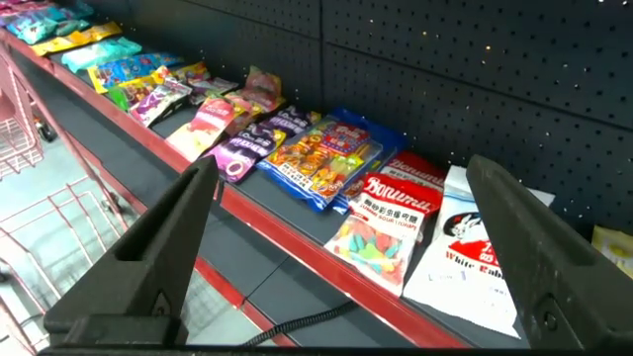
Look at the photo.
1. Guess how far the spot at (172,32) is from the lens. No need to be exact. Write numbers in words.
one hundred one centimetres
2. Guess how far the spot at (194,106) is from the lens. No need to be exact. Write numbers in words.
eighty-one centimetres
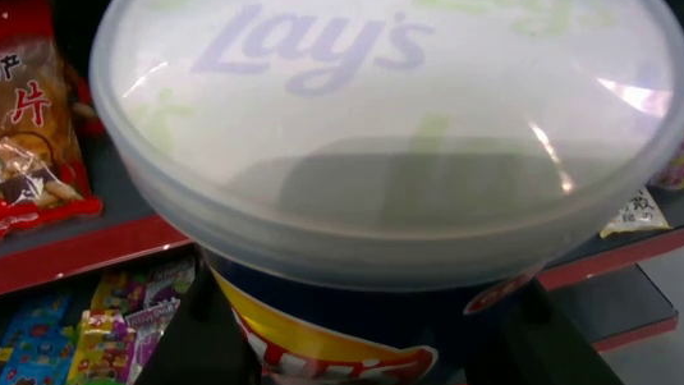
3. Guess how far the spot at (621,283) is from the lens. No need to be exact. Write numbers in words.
one hundred eighteen centimetres
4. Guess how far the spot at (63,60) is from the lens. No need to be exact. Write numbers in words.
fifty-one centimetres
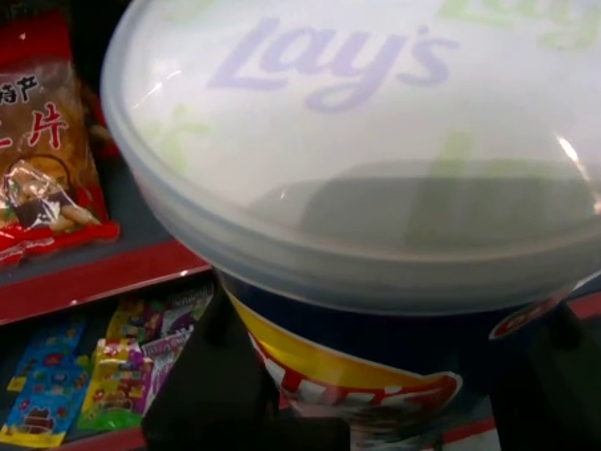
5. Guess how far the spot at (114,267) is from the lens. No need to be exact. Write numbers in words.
forty-four centimetres
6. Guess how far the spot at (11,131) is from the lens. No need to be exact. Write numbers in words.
forty-seven centimetres
